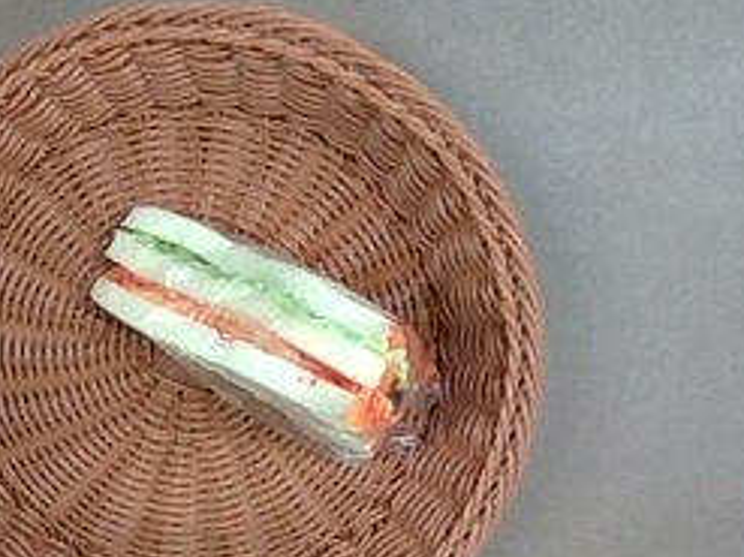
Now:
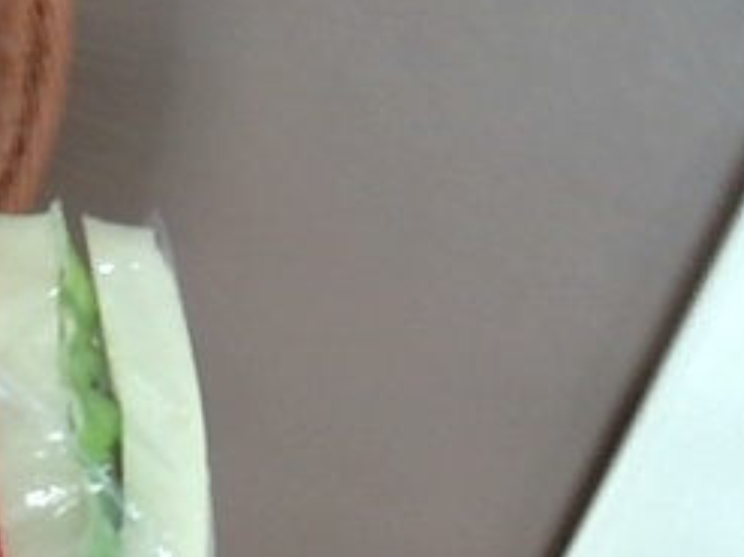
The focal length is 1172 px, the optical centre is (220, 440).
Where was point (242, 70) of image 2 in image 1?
[620, 244]
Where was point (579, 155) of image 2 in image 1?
out of view
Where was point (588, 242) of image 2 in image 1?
out of view
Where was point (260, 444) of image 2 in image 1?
[731, 522]
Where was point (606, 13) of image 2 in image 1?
out of view
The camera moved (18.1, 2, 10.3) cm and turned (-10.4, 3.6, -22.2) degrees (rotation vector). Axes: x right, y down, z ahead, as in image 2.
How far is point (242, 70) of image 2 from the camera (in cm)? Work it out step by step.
In image 1: (620, 244)
Lens distortion: small
Corrected for the turn = (620, 244) rotated by (10.4, -3.6, 22.2) degrees = (639, 186)
Parallax in x = 639 - 242 = 397 px
Pixels from centre = 639 - 220 = 419 px
Depth = (focal length * move right - pixels from centre * move ahead) / parallax = (1172 * 18.1 - 419 * 10.3) / 397 = (21213.2 - 4315.7) / 397 = 16897.5 / 397 = 42.6 cm
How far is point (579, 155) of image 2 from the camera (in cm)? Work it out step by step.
In image 1: out of view, so can't triangulate
Depth by eye ≈ 42.7 cm
